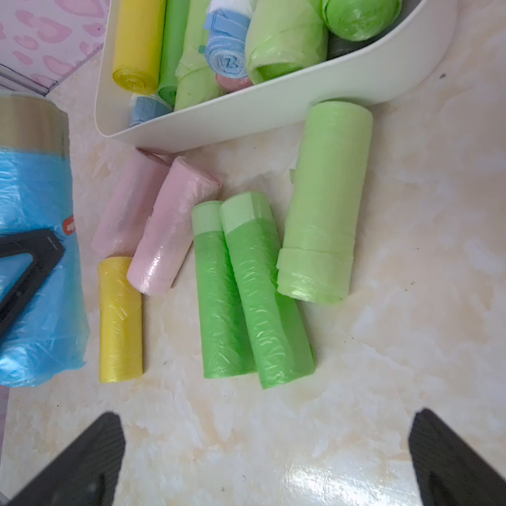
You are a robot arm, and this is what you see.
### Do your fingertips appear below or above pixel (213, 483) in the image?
above

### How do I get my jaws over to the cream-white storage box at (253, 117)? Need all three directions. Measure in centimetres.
0.9 cm left, 5.2 cm up, 23.7 cm forward

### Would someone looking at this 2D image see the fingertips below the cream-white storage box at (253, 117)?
yes

